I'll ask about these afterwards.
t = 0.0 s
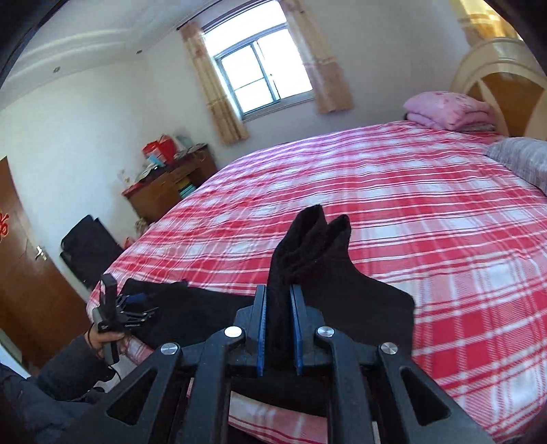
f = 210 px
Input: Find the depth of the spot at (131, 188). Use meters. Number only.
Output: 1.92
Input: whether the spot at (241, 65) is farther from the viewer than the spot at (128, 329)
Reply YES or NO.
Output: YES
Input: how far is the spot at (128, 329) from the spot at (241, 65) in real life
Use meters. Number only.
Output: 2.74
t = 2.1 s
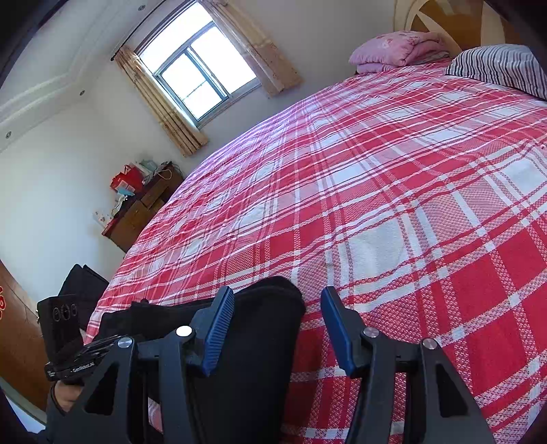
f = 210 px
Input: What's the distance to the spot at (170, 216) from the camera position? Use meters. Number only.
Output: 0.73
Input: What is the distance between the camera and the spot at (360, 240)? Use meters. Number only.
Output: 0.17
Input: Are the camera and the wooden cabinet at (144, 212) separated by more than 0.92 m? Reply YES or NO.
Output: YES
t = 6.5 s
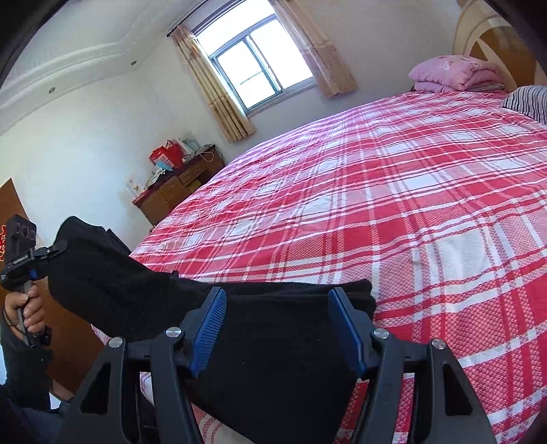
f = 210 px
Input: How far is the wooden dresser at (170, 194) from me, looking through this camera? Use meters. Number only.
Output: 1.96
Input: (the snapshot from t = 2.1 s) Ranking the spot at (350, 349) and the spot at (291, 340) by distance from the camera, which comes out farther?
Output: spot at (291, 340)
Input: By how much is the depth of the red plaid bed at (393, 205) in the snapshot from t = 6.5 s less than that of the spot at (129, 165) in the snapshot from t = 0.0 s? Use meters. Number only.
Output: 1.84
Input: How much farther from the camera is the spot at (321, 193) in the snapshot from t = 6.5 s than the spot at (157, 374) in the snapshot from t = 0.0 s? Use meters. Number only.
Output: 0.29
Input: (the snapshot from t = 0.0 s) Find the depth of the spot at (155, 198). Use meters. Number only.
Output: 1.90
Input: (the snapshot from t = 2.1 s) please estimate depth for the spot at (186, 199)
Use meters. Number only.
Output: 0.76
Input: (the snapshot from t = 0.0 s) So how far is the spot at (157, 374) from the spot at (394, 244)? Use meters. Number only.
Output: 0.36
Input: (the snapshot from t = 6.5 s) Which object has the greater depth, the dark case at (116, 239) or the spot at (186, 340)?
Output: dark case at (116, 239)
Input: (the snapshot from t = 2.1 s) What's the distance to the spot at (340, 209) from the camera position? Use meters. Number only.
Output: 0.21
